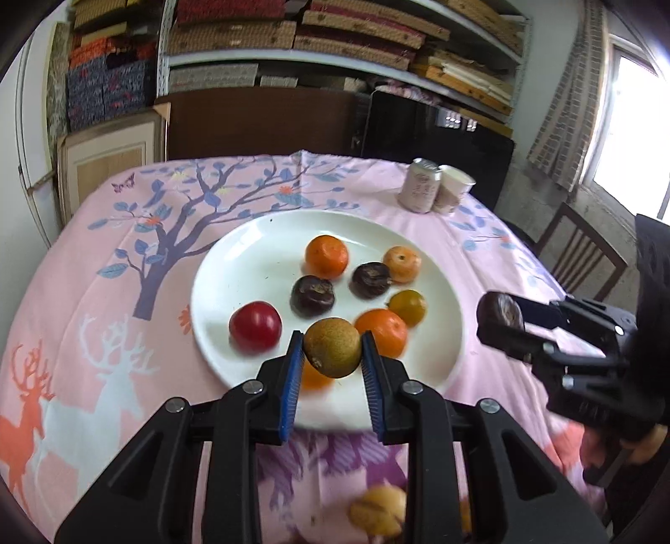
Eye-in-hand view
Query: If arms enter from the left and right edges of the photo and the nearer arm always does the grasp, should the left arm take the paper cup?
Result: no
Query: To push the paper cup away from the yellow-brown pear, which side of the paper cup does my hand go on, left or right, from the camera's view?
Result: left
